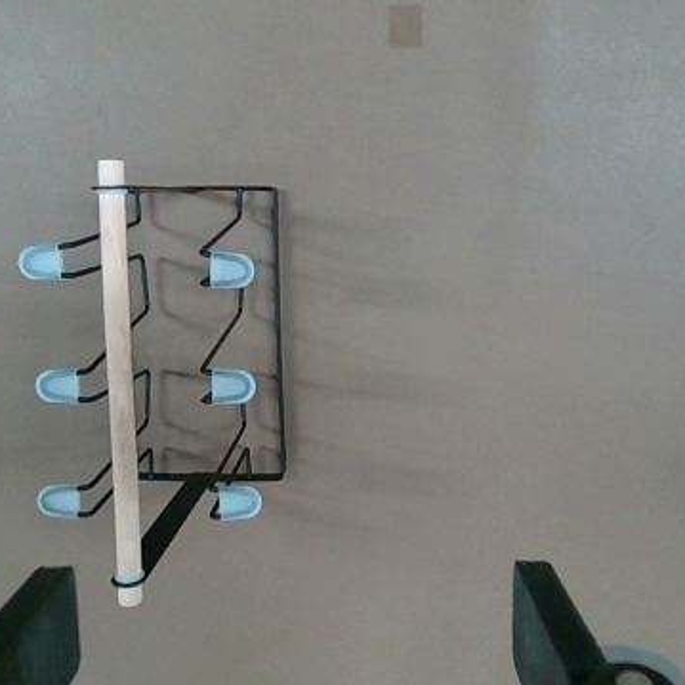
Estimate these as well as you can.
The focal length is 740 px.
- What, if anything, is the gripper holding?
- The gripper isn't holding anything; its jaws are open and empty.
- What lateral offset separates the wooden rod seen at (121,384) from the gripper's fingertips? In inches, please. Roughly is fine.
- left: 4 inches
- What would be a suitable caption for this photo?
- A black wire rack with light blue tips and a pale rod stands on a plain grey-brown surface.
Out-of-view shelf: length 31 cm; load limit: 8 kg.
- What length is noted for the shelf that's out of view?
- 31 cm
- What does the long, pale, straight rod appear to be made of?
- It appears to be made of wood.
